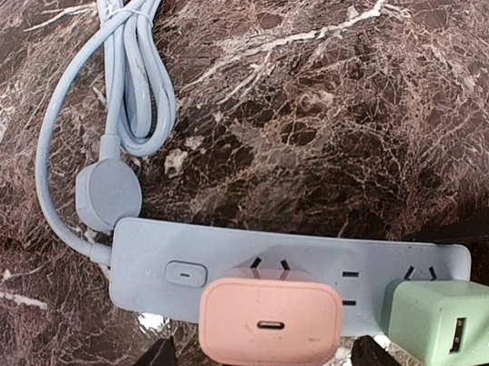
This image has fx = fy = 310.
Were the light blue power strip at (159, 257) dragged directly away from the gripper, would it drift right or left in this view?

left

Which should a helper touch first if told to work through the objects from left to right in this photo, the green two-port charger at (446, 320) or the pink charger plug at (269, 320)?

the pink charger plug

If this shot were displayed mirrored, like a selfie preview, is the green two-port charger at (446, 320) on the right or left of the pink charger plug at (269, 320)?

left

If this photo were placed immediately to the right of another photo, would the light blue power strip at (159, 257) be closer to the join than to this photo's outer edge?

yes

